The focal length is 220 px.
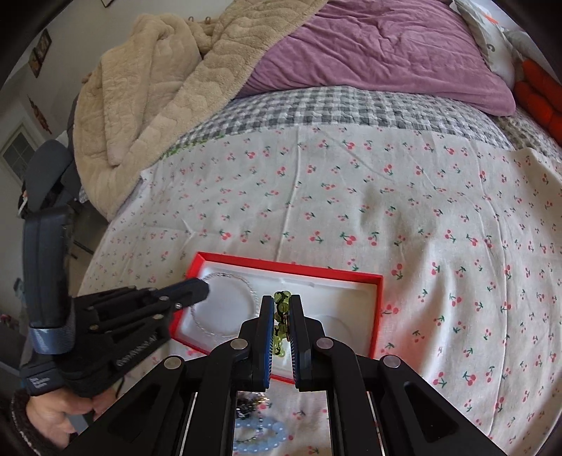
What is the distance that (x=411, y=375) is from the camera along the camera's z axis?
0.053 meters

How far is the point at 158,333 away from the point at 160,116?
60.5cm

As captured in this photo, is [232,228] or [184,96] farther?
[184,96]

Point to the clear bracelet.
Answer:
[242, 284]

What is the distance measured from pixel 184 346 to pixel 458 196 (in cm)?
38.2

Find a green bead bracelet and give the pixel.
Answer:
(281,300)

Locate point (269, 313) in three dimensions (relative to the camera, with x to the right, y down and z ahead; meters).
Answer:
(-0.006, 0.030, 0.095)

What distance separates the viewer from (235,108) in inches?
16.35

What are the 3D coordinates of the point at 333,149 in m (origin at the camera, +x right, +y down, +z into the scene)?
(0.073, -0.140, 0.281)

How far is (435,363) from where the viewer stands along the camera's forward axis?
0.137 metres

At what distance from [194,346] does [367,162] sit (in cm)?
30.5

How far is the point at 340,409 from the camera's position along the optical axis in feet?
0.143

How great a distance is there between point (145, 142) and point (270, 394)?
612 millimetres

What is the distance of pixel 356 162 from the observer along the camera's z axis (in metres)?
0.274

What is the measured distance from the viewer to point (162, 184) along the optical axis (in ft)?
1.342

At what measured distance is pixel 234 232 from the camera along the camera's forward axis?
0.277 m

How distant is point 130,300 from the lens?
0.145m

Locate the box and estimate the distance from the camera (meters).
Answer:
(376, 316), 0.146 meters

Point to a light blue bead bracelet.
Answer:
[260, 437]

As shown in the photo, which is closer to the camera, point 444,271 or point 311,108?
point 444,271

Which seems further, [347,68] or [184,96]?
[184,96]
